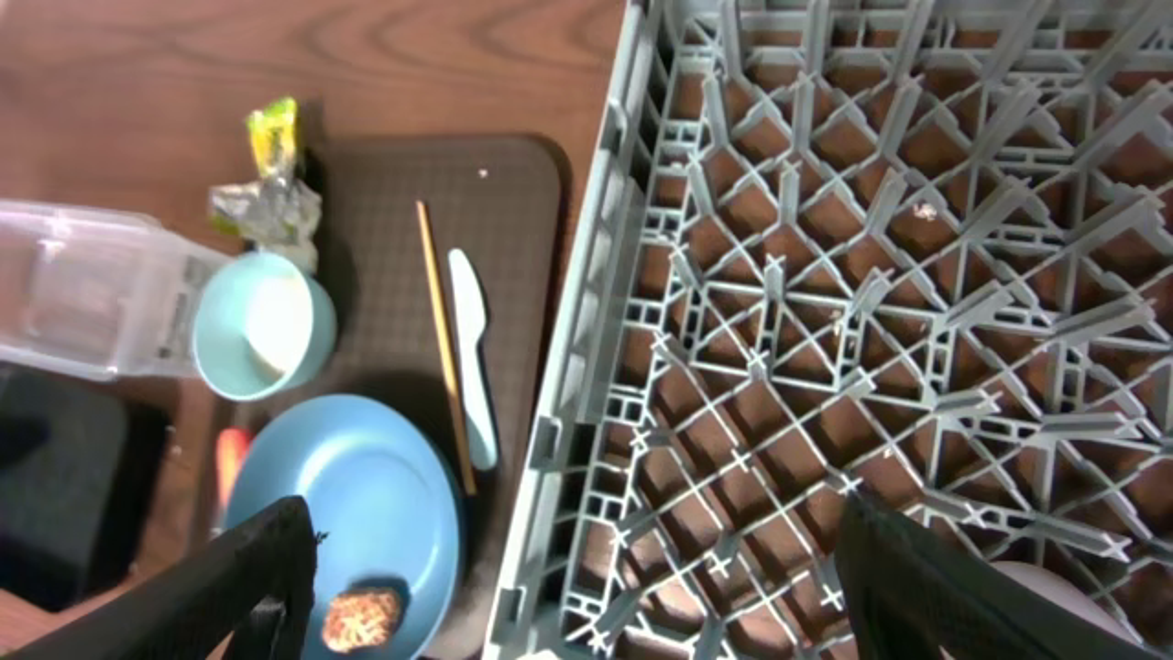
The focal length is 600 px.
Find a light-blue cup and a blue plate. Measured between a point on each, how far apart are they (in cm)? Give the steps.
Light-blue cup: pixel (233, 373), depth ~ 49.9 cm
Blue plate: pixel (339, 451), depth ~ 47.0 cm
Difference in the image plane ~ 11.8 cm
Depth difference = 49.9 - 47.0 = 2.9 cm
Distance = sqrt(difference in the image plane**2 + depth difference**2) = sqrt(11.8**2 + 2.9**2) = 12.2 cm
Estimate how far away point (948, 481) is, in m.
0.34
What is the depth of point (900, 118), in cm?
34.4
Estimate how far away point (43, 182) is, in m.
0.68
